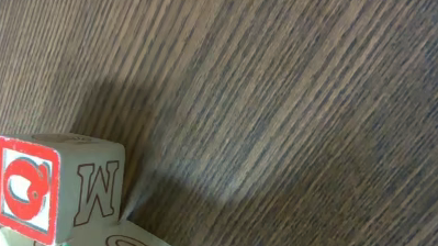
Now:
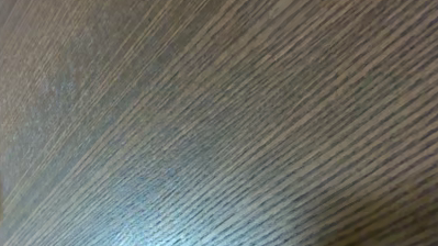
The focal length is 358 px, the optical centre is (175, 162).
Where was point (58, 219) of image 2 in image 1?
out of view
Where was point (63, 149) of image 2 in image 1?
out of view
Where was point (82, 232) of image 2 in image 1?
out of view
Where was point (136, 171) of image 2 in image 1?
out of view
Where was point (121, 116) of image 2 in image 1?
out of view
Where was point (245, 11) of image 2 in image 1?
out of view
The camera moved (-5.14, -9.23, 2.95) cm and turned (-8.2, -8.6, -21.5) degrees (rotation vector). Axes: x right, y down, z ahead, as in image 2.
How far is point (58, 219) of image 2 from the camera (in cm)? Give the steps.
Same point in image 1: out of view, so can't triangulate
Depth by eye: about 19.7 cm
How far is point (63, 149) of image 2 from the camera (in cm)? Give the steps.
Same point in image 1: out of view, so can't triangulate
Depth by eye: about 19.4 cm
